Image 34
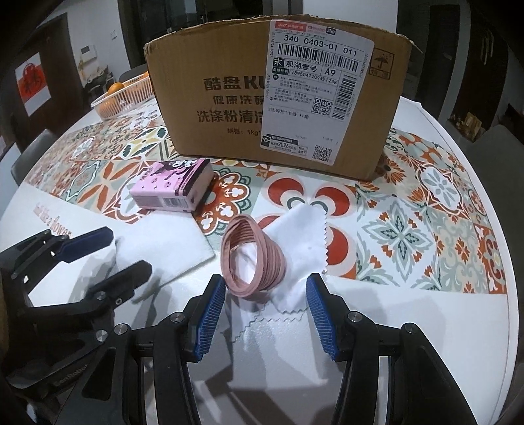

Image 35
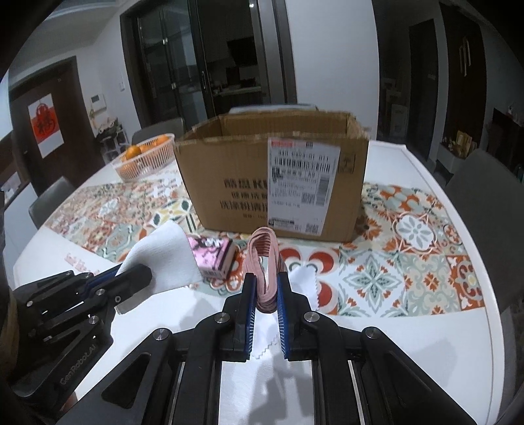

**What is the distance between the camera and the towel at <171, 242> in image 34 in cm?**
15.7

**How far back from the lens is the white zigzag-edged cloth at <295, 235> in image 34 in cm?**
15.4

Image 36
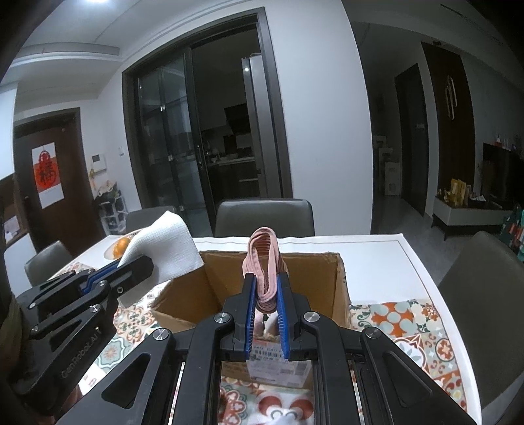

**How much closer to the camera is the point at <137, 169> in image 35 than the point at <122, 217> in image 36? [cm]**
128.9

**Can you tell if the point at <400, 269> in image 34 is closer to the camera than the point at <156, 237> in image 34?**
yep

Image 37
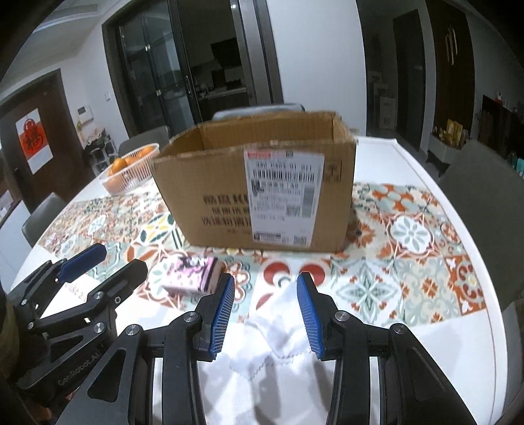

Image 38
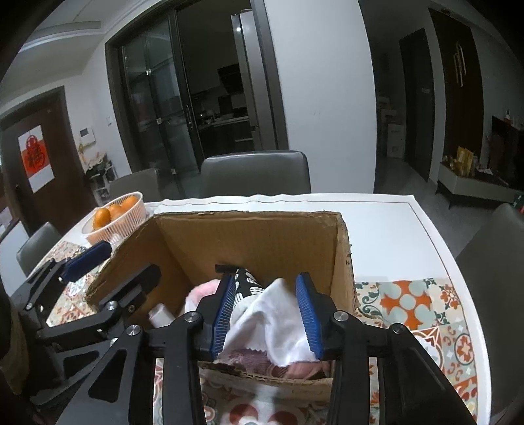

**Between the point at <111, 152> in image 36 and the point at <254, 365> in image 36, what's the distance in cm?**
246.5

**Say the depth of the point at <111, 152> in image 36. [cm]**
167.4

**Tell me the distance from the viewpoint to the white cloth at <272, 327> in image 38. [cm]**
14.5

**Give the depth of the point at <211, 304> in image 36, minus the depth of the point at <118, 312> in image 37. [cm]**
12.8

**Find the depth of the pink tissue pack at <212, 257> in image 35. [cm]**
23.7

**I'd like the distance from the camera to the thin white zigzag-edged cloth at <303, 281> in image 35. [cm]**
22.9

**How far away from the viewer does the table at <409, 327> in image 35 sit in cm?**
16.0

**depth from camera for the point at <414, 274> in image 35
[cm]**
20.7

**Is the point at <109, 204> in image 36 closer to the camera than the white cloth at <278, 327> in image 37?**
nope

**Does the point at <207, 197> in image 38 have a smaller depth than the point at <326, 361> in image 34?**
nope

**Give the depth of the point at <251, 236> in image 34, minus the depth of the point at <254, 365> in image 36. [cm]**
-5.4

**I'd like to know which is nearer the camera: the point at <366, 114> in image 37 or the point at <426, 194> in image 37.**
point at <426, 194> in image 37

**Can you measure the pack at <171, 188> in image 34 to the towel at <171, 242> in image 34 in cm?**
4.5

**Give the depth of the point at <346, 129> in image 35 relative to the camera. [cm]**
28.0

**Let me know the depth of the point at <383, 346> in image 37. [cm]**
6.1

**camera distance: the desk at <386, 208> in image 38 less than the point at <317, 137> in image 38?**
yep

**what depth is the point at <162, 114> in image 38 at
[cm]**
138.4

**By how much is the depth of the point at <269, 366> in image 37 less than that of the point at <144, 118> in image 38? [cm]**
127.4

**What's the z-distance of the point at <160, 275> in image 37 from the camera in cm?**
27.0

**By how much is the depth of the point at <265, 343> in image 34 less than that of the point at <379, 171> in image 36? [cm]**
293.9

